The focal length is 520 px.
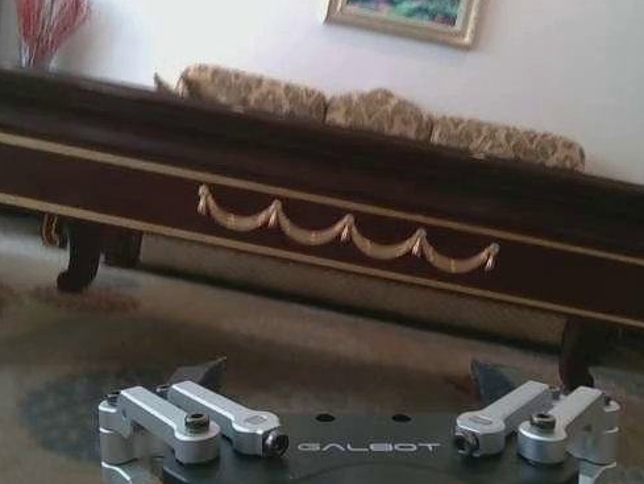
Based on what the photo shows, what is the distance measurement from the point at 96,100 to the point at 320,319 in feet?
3.999

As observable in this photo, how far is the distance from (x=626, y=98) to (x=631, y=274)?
245.8 centimetres

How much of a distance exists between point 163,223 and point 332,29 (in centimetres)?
233.4

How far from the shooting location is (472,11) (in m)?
2.761

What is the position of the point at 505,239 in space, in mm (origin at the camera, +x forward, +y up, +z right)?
(766, 4, 272)

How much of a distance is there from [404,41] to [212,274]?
170.2 cm

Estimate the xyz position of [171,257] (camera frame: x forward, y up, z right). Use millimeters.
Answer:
(1965, -61, -570)

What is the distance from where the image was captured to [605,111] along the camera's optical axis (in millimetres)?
2768

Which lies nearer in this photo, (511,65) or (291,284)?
(291,284)

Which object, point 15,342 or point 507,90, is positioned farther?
point 507,90

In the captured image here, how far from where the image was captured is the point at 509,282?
2.543 feet

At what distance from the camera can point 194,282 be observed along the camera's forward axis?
2007mm

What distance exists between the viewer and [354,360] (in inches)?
54.90

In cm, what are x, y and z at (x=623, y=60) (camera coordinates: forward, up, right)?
(274.9, 97.5, 161.6)

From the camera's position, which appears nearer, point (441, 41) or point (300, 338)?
point (300, 338)

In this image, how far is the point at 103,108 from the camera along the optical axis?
29.89 inches

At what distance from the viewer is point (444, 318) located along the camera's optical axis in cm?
194.4

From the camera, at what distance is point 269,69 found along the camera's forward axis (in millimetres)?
2841

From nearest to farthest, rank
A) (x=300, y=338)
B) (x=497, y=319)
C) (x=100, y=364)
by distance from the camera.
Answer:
(x=100, y=364)
(x=300, y=338)
(x=497, y=319)

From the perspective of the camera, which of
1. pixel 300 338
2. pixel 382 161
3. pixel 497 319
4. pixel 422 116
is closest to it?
pixel 382 161

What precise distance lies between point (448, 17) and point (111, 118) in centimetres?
245.8

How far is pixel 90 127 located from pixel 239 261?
1.187m

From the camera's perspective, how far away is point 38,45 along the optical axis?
2732mm
